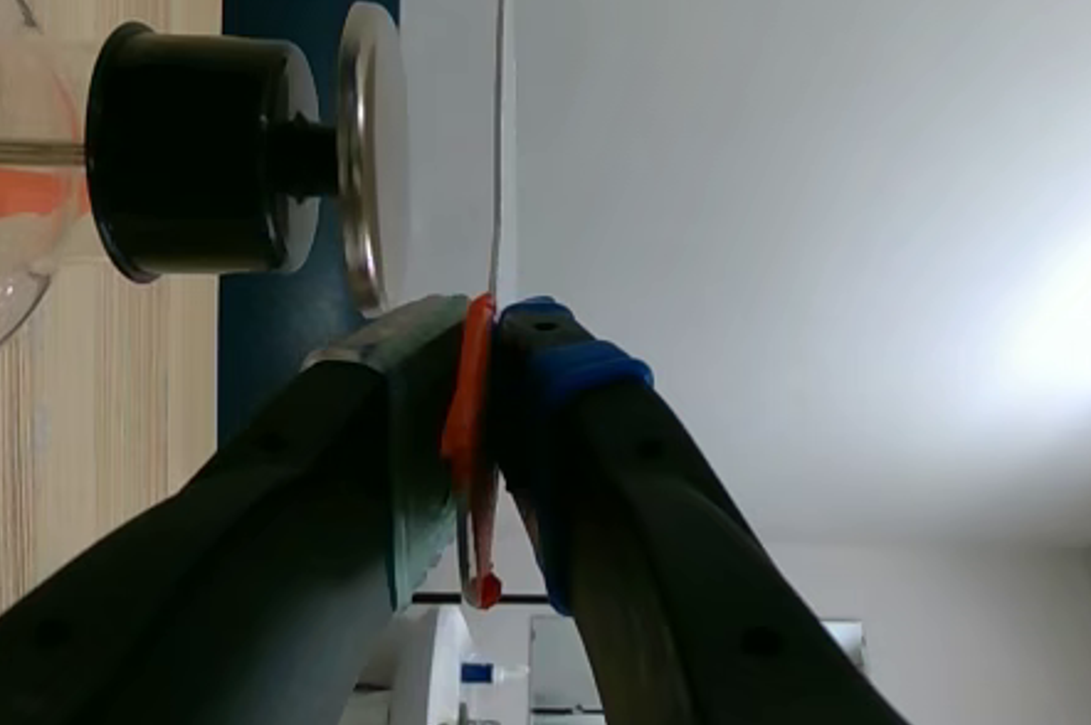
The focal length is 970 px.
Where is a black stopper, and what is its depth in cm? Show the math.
Pixel: (206, 144)
Endpoints: (202, 37), (219, 271)
Apparent size = sqrt((219 - 202)**2 + (271 - 37)**2) = 235 px
Real size ~ 3.4 cm
Distance from the camera = focal length * real size / apparent size = 970 * 3.4 / 235 = 14.0 cm
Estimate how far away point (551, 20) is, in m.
1.175
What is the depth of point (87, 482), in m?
0.388
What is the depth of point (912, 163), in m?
1.364
